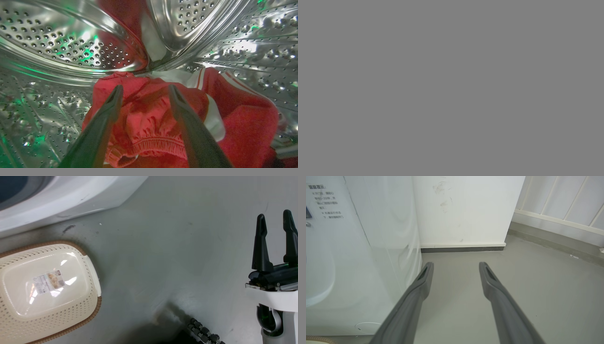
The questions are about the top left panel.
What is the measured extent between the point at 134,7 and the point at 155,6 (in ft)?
0.131

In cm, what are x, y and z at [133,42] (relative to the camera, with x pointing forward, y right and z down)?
(27.8, -3.5, -9.3)

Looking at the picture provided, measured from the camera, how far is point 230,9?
0.225 m

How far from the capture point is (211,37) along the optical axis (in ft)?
0.859

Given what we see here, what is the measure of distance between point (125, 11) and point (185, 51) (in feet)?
0.559

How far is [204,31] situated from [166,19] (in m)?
0.098

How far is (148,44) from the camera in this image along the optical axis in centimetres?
28.6

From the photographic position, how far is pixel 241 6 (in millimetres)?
215

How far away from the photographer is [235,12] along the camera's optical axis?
0.224m

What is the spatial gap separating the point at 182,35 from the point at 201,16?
0.056 m

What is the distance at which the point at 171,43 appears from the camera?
0.952 ft

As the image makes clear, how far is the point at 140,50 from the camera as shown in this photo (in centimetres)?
29.7

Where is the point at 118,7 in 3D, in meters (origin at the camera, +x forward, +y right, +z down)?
(0.212, -0.055, -0.138)

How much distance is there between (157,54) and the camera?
12.14 inches

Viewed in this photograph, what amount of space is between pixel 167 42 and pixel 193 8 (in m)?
0.090

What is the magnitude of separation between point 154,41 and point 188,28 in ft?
0.283

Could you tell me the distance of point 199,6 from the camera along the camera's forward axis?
231mm

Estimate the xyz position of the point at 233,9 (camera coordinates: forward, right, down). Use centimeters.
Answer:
(22.3, 17.5, -14.5)
